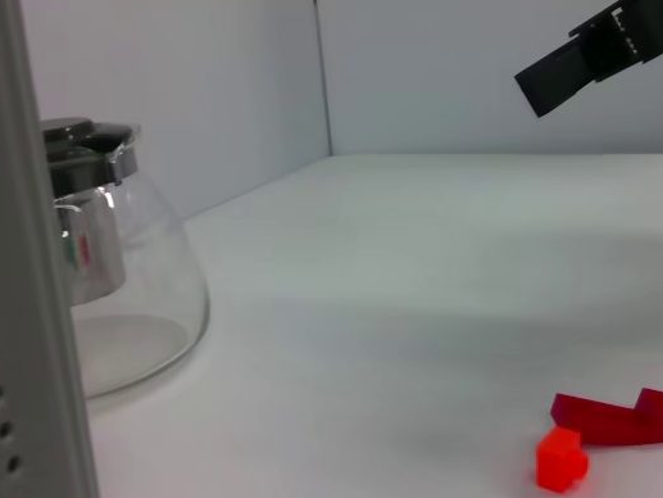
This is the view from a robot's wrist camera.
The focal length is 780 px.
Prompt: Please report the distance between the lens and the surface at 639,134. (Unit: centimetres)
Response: 73 centimetres

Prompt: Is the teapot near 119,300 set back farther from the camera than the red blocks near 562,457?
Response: Yes

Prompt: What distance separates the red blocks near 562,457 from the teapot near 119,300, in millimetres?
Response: 209 millimetres

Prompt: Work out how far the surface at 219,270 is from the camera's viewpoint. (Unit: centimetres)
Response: 53 centimetres

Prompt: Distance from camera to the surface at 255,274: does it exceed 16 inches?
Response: Yes

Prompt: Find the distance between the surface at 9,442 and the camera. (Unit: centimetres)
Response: 20 centimetres

